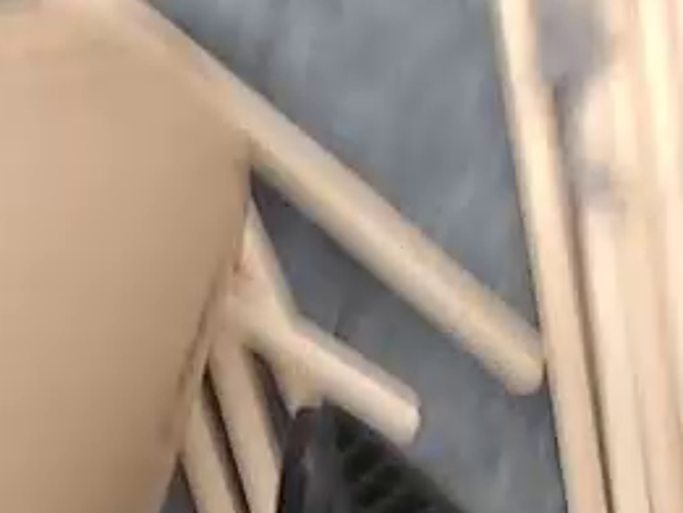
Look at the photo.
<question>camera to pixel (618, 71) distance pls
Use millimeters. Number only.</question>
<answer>180</answer>
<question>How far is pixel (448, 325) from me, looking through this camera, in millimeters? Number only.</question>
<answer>185</answer>
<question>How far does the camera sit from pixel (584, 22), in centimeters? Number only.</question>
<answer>18.0</answer>
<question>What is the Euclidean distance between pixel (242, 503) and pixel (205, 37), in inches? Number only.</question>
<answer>2.8</answer>
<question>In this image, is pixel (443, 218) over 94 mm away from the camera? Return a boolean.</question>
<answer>True</answer>
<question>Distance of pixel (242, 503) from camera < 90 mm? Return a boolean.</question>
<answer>False</answer>
